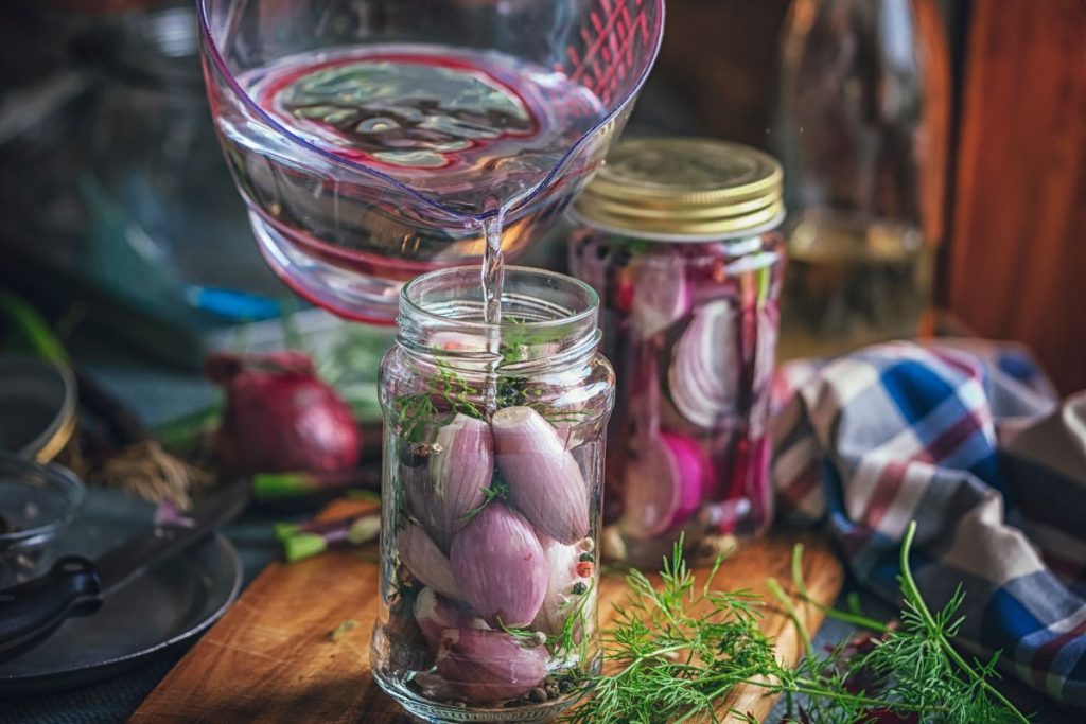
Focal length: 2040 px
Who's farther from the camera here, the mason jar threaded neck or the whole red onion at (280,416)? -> the whole red onion
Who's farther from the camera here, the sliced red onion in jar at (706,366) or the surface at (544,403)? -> the sliced red onion in jar at (706,366)
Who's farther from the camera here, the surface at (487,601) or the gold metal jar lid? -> the gold metal jar lid
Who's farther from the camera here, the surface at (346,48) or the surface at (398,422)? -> the surface at (346,48)
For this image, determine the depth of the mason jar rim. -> 724 millimeters
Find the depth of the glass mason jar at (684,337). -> 791 millimeters
